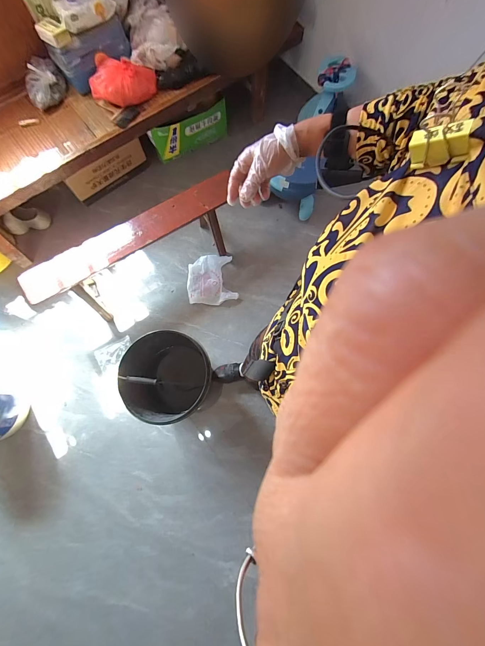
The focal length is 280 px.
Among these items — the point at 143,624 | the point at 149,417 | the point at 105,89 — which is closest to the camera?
the point at 149,417

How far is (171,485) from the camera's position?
118.8 cm

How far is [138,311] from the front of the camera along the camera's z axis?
1367mm

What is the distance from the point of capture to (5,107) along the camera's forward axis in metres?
1.24

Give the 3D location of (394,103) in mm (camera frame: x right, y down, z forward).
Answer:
(192, -278, 355)

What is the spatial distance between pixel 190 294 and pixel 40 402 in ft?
2.75

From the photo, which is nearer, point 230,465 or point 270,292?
point 230,465

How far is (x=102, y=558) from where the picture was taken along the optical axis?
1.09m

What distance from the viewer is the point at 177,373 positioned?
1160 millimetres

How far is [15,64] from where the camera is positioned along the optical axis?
1.23 m

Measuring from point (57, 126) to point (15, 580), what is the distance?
1.88m

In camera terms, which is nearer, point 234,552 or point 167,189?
point 234,552

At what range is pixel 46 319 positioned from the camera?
1.46 m

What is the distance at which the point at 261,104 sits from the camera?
1627 mm

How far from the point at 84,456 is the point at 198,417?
0.51m

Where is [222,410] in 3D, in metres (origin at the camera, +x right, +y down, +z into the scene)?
(-0.089, 0.396, 1.262)

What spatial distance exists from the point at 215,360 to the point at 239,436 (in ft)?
1.17

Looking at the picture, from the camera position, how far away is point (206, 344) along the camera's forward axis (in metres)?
1.34

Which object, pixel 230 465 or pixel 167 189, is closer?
pixel 230 465

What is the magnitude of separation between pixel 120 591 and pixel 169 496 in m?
0.36

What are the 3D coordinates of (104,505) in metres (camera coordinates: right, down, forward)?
(-0.570, 0.755, 1.150)

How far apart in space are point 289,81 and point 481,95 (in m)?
1.94

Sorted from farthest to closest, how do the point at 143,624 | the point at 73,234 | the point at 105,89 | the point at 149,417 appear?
the point at 73,234 → the point at 105,89 → the point at 143,624 → the point at 149,417
